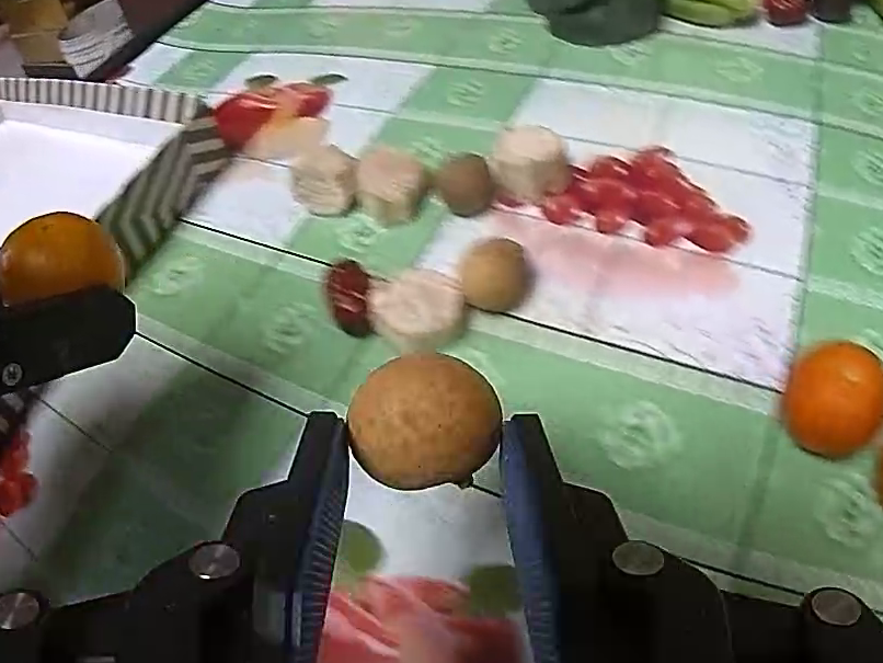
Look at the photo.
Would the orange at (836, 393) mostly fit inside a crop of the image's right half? yes
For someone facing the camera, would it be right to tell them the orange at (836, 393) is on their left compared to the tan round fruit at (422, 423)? yes
